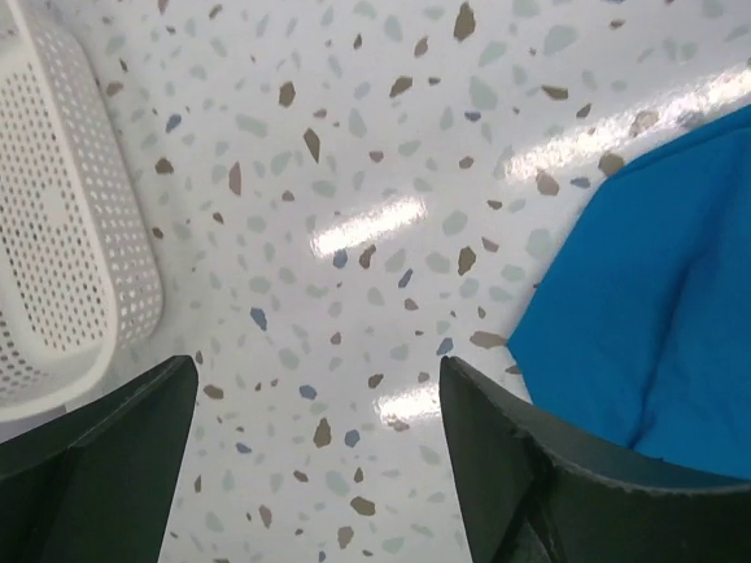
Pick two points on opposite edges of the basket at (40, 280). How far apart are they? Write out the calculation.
Actual size ≈ 31.4 cm
Edges: (41, 17), (41, 411)
Size in pixels = 411 - 17 = 394 px
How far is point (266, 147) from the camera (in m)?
0.405
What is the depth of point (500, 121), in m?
0.343
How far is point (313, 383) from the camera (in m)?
0.414
